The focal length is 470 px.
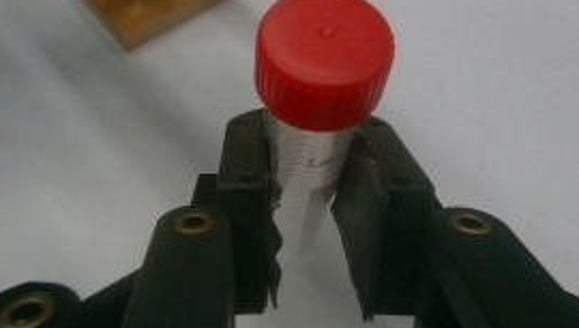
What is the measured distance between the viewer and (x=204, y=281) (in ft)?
0.197

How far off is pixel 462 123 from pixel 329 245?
0.101m

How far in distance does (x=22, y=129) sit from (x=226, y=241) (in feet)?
0.708

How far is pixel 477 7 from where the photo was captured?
0.975 feet

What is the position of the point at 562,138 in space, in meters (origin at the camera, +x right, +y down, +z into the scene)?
(0.142, -0.014, 0.251)

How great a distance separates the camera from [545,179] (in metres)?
0.238

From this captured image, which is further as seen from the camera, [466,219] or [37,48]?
[37,48]

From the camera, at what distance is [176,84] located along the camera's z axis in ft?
0.841

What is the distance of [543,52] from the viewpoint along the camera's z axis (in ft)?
0.921

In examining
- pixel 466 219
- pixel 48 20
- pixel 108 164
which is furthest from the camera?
pixel 48 20

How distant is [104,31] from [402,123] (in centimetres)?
18.5

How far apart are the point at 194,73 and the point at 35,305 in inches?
8.48

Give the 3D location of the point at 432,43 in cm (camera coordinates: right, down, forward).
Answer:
(8.5, -7.2, 28.0)

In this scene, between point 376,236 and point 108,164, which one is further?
point 108,164

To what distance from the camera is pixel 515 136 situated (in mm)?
250

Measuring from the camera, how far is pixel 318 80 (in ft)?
0.197

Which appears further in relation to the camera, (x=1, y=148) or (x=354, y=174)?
(x=1, y=148)

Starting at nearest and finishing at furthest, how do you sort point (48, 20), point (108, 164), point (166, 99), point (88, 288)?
point (88, 288) → point (108, 164) → point (166, 99) → point (48, 20)

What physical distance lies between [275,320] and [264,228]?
13.1 cm

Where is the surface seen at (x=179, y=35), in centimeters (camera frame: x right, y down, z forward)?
(-6.7, -7.8, 27.5)

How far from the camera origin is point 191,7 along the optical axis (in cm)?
27.5

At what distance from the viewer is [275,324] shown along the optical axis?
197 mm

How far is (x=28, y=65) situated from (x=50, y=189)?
8.7cm
